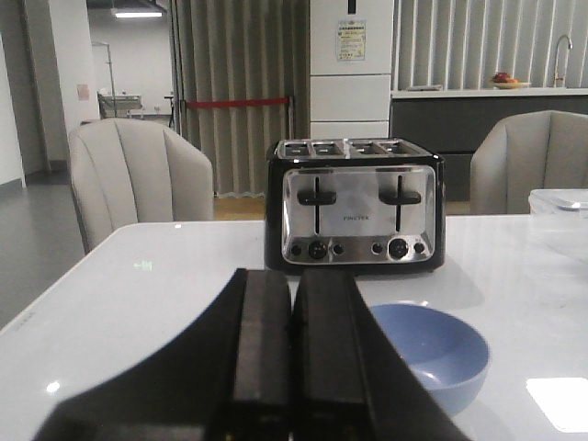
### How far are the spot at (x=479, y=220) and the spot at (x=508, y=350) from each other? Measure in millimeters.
around 470 millimetres

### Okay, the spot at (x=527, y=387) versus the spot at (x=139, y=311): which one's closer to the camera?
the spot at (x=527, y=387)

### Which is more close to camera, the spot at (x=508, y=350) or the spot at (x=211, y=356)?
the spot at (x=211, y=356)

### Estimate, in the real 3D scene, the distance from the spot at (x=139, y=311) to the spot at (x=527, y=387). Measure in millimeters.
around 443 millimetres

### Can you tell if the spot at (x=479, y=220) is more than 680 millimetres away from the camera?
yes

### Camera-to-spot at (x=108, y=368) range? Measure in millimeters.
around 460 millimetres

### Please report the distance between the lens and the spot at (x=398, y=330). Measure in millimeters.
around 459 millimetres

